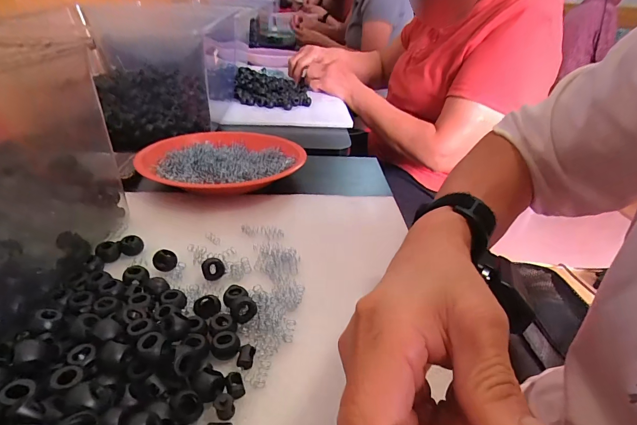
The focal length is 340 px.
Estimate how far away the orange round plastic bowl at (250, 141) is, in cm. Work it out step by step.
Endpoints: (133, 162), (306, 162)
True size: about 21.4 cm
Size in pixels = 306 - 133 = 173 px
Depth = focal length * true size / size in pixels = 340 * 21.4 / 173 = 42.1 cm
